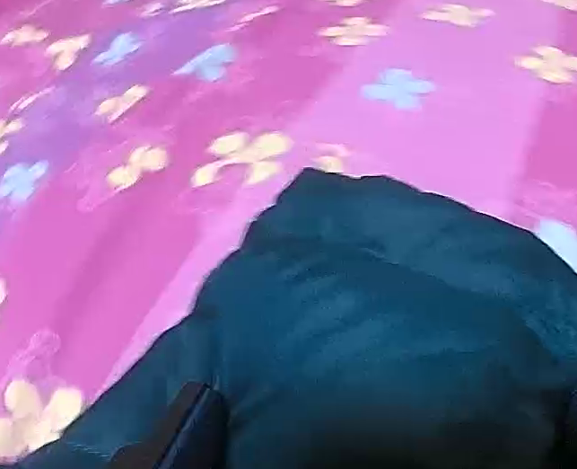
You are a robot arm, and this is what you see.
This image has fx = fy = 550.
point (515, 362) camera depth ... 111 mm
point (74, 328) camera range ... 210 mm
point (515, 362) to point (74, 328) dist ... 168 mm
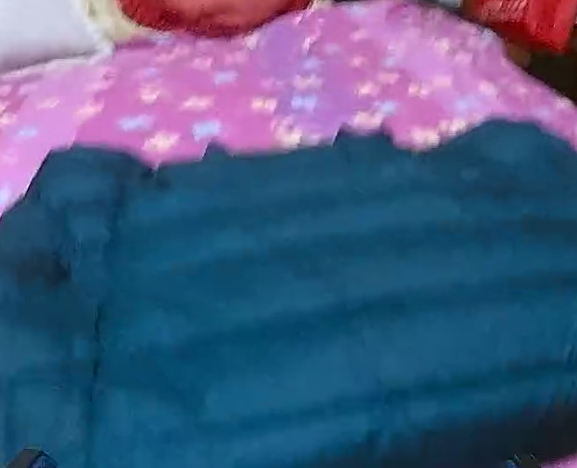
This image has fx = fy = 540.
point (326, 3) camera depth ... 1213 mm
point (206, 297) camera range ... 278 mm
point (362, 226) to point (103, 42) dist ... 850 mm
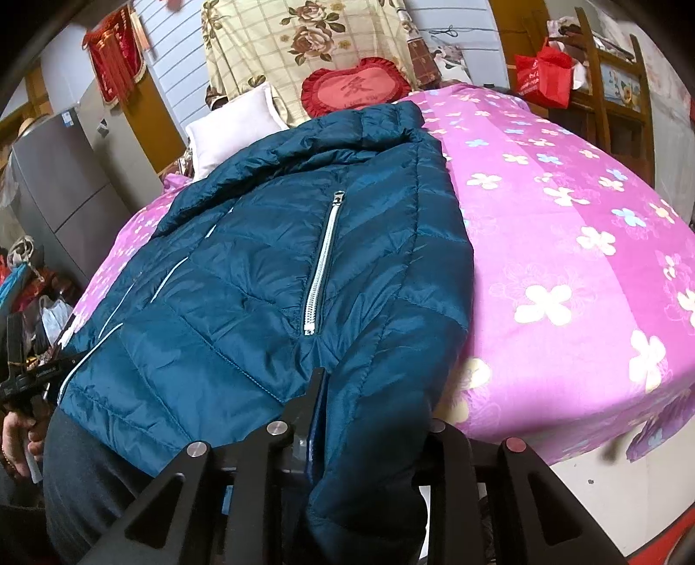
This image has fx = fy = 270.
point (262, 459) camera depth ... 61 mm
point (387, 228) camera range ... 174 mm
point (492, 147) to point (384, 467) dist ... 406 mm
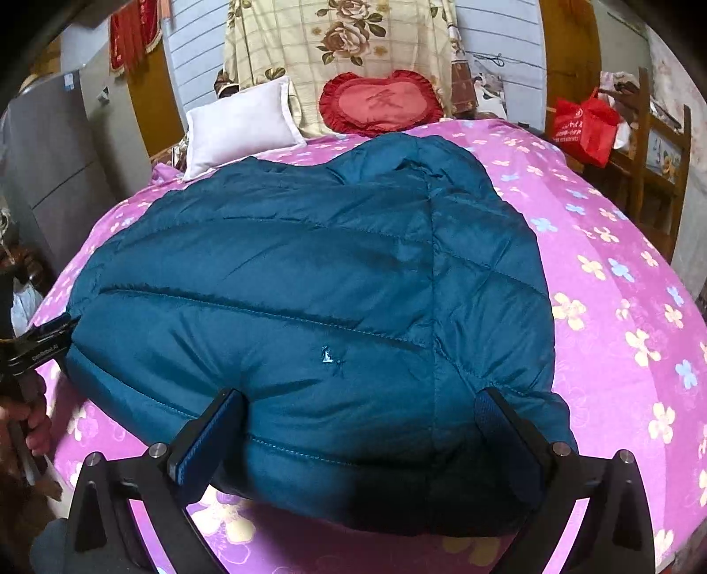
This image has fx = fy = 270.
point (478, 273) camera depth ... 133 mm
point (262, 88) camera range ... 707 mm
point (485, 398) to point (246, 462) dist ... 102 mm
